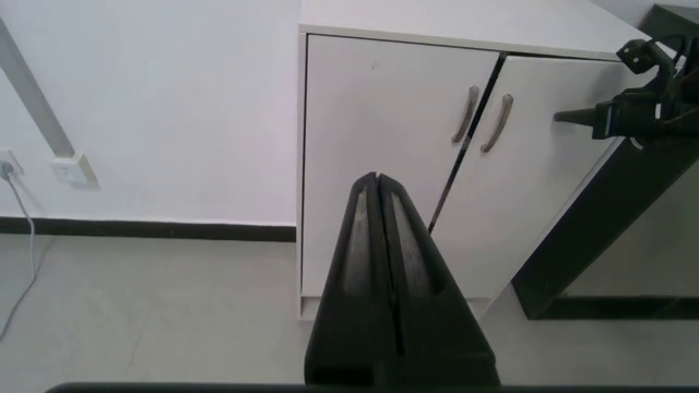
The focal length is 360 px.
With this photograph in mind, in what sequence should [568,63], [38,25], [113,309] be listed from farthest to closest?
[113,309], [38,25], [568,63]

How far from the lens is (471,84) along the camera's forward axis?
0.474 meters

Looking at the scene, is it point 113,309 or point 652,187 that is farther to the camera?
point 113,309

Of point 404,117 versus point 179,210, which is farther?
point 179,210

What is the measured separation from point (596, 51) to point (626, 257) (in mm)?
586

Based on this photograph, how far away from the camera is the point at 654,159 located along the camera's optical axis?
2.190 ft

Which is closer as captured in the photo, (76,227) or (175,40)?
(175,40)

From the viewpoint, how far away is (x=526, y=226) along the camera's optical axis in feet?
2.331

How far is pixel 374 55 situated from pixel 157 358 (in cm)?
85.6

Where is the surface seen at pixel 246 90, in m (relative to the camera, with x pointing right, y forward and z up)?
(-0.217, 0.765, 0.232)

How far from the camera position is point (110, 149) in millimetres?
854

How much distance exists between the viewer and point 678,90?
1.255ft

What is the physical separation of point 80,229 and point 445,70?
1108 millimetres

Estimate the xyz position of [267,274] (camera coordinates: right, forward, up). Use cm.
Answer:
(-23.6, 104.4, -22.1)

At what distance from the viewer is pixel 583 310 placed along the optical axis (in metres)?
1.033

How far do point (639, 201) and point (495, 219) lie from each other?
0.290 meters

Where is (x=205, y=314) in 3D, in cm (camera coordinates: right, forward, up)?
(-37.6, 94.4, -30.8)

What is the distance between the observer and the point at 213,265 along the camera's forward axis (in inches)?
40.98

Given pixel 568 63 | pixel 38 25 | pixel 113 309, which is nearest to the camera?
pixel 568 63

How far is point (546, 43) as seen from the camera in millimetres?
456

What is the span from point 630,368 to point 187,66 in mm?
1363

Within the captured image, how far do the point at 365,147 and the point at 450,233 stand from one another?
0.288m

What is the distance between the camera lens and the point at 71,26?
0.661 meters
